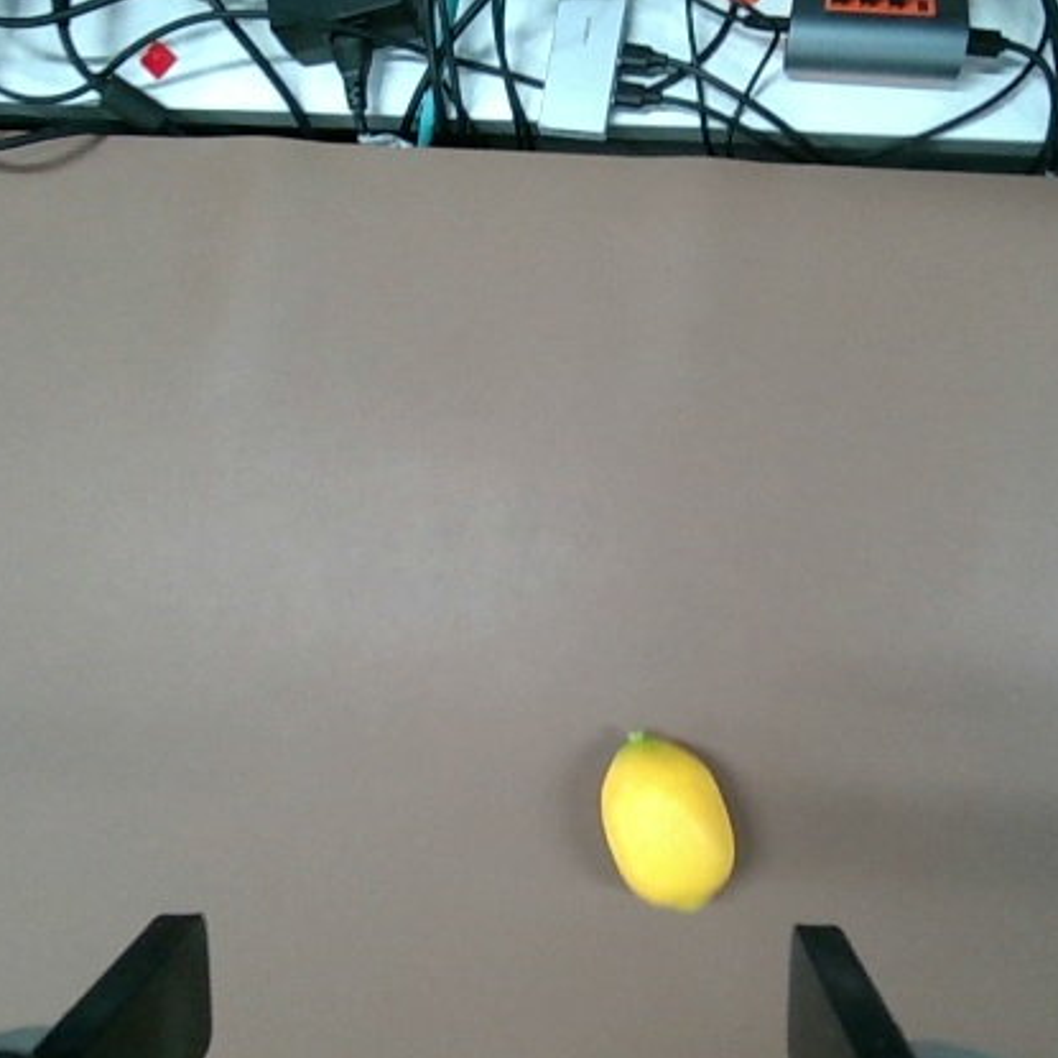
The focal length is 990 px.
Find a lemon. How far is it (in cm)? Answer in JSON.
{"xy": [664, 827], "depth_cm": 48.6}
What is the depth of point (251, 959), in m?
0.566
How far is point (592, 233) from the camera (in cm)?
55.7
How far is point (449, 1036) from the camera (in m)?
0.553
